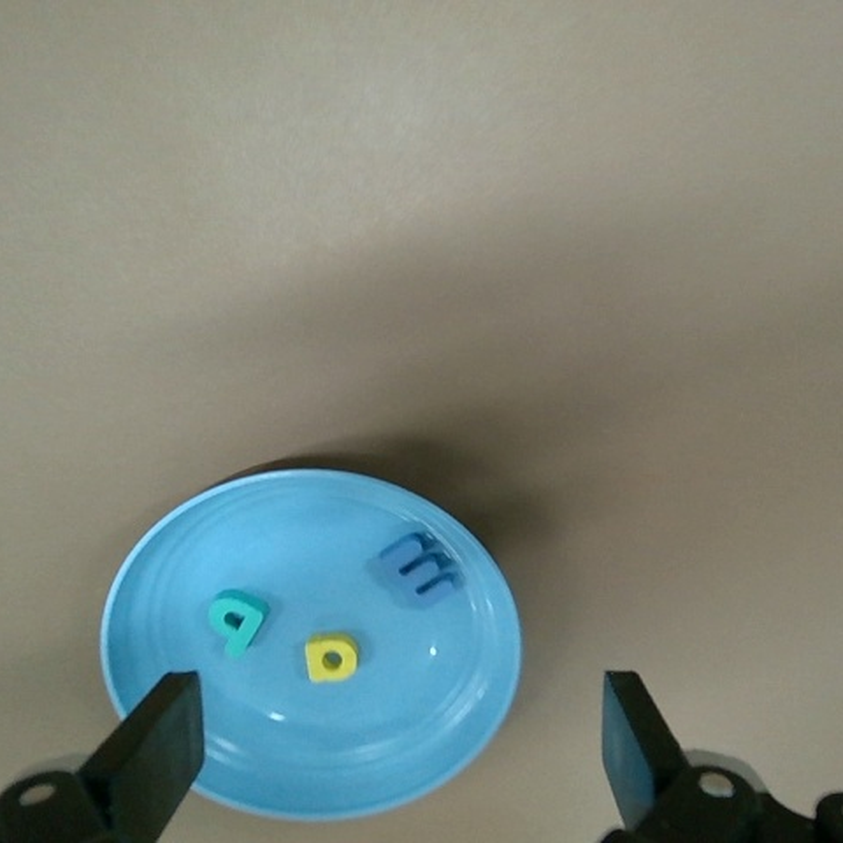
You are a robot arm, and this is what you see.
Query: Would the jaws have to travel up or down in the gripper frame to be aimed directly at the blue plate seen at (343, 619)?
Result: Down
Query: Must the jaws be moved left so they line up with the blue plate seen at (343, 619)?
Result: Yes
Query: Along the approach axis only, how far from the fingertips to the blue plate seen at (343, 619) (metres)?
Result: 0.174 m
